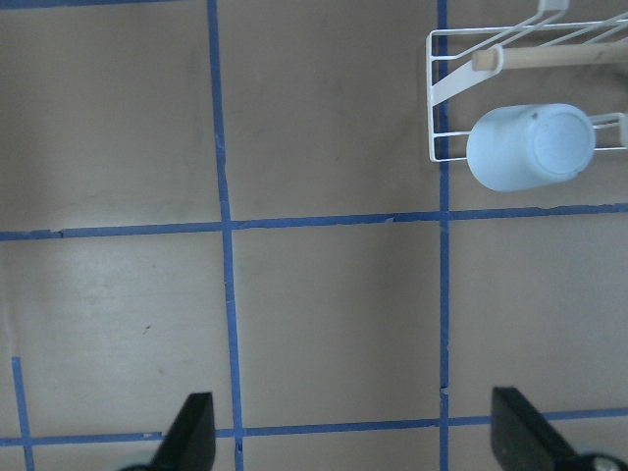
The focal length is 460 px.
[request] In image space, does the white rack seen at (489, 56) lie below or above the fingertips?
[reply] above
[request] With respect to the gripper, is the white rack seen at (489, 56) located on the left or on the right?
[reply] right
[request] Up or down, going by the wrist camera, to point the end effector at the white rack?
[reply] up
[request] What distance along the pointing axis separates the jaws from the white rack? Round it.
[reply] approximately 17 cm
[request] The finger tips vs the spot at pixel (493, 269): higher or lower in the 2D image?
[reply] lower
